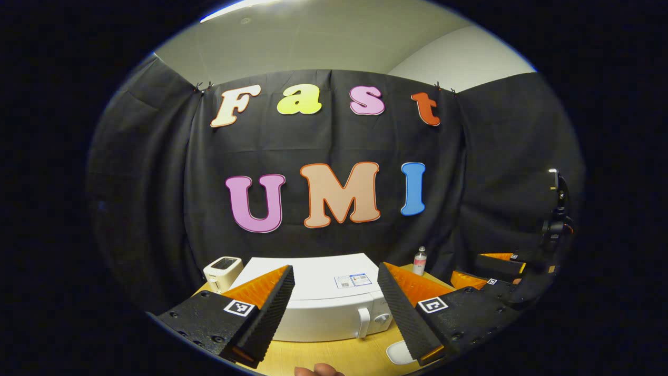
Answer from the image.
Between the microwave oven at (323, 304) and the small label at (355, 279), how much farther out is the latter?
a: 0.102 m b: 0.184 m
a
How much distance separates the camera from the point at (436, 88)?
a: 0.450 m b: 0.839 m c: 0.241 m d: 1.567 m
b
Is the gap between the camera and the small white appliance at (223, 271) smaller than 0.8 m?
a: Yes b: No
a
